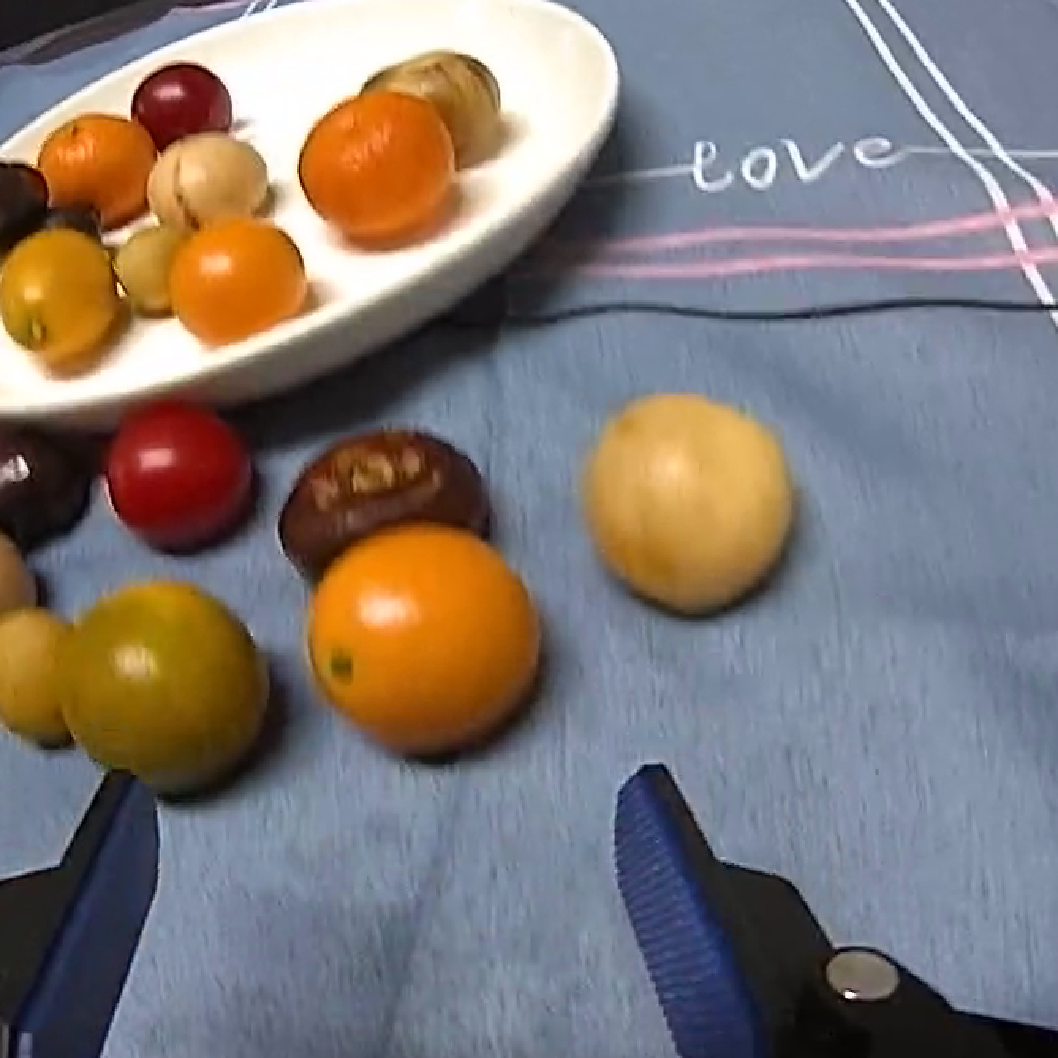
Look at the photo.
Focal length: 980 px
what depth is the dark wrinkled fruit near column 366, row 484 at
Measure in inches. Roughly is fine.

8

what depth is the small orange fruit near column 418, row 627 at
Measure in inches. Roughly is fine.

6

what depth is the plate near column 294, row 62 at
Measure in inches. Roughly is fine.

15

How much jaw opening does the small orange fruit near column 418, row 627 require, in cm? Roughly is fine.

4

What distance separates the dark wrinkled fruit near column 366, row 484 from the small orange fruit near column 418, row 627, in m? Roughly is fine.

0.05

